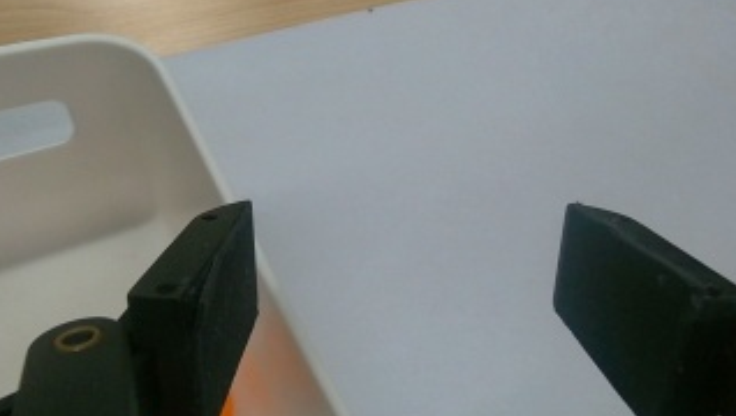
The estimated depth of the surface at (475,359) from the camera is 24.1 cm.
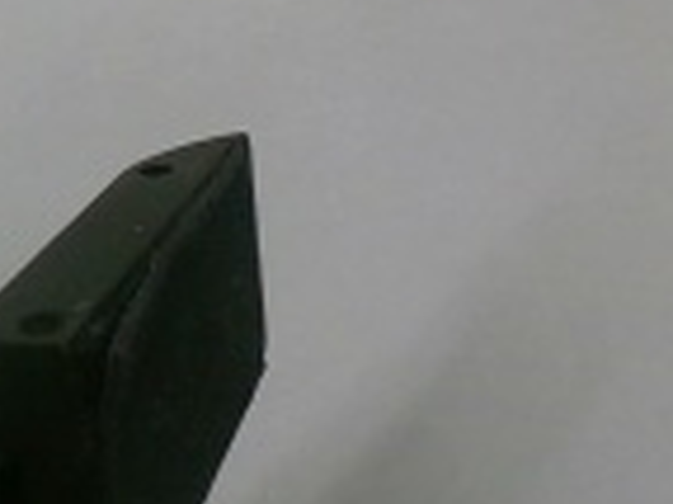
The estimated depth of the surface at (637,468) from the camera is 15.1 cm.
